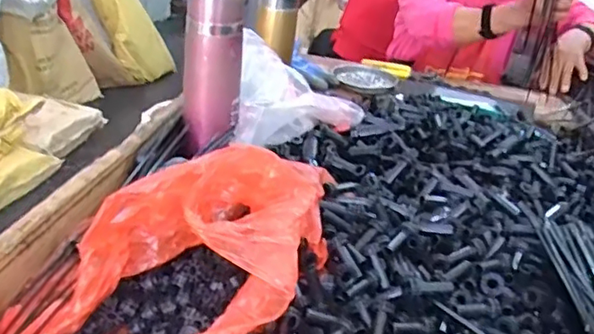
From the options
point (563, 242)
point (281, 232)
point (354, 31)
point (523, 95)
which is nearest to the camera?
point (281, 232)

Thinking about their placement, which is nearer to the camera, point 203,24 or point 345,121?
point 203,24

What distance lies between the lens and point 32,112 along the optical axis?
210.4 centimetres

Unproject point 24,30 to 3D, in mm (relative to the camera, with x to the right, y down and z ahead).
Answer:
(-1091, -543, 2332)

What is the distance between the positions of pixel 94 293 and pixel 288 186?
0.167m

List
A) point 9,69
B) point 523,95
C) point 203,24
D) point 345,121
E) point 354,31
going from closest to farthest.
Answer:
point 203,24 < point 345,121 < point 523,95 < point 354,31 < point 9,69

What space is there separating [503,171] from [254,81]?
0.319 meters

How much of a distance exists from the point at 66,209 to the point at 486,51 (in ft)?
4.022

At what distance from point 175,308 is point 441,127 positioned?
1.344ft

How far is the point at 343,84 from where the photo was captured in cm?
109.2

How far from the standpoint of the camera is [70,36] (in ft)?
8.466

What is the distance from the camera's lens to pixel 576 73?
1.200 m

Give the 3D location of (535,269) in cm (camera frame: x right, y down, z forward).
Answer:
(21.6, 9.2, 52.8)

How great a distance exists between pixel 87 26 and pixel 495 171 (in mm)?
2463

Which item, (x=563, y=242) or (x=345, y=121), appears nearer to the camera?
(x=563, y=242)

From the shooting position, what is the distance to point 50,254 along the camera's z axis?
49.4cm

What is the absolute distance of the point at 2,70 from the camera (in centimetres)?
229.5

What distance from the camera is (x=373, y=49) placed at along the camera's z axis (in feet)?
6.120

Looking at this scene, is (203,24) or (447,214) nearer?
(447,214)

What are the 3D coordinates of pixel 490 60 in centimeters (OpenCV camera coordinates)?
(49.0, -26.9, 148.0)

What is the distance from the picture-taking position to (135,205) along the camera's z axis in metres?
0.477

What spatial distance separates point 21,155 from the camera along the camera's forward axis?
2087 millimetres

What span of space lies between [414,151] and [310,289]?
0.279 metres
